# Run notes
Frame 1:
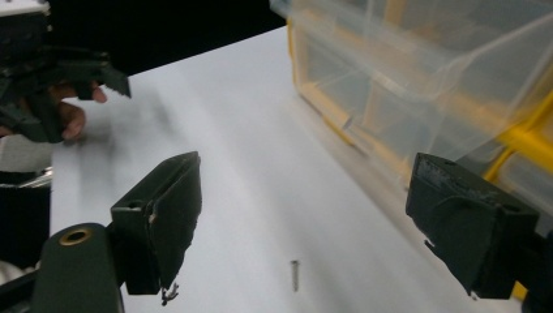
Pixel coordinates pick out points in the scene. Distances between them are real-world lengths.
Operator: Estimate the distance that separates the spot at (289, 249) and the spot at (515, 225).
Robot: 21cm.
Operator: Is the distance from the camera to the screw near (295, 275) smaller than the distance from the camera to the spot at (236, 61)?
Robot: Yes.
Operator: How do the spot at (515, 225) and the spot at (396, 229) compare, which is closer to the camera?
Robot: The spot at (515, 225).
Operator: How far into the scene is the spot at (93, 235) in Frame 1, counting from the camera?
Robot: 6cm.
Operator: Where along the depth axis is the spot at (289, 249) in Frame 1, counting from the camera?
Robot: 26cm.
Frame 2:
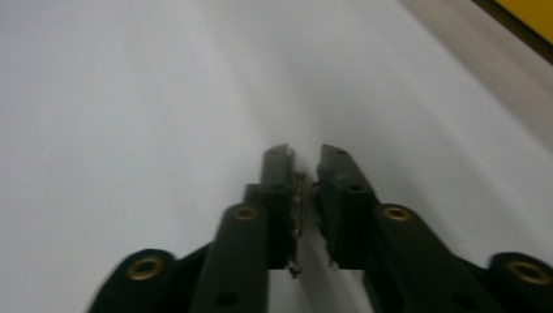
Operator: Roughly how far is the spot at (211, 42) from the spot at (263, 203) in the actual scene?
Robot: 11cm.
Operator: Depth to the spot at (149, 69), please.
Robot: 14cm.
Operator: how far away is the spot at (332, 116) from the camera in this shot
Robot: 13cm.
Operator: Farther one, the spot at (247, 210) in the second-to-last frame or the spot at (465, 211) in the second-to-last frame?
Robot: The spot at (247, 210) in the second-to-last frame.
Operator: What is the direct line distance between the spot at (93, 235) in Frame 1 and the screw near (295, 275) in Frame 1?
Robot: 20cm.
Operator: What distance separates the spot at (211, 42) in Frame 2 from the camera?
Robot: 15cm.
